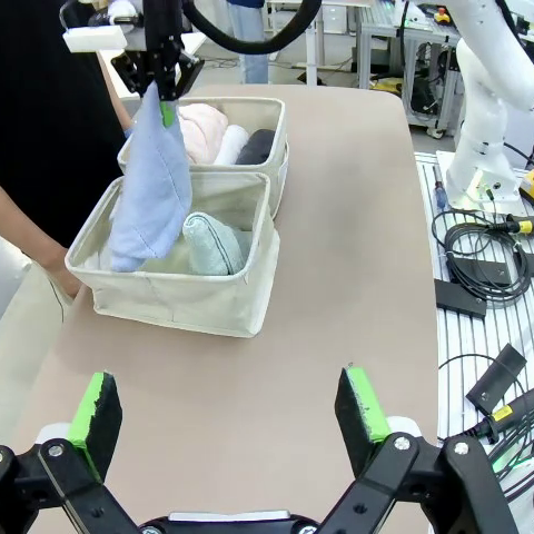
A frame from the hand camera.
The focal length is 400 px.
[request] How big is the light blue towel at pixel (156, 197) along its longest side? A rough figure will do. Spell it out.
[reply] Two hundred twenty millimetres.
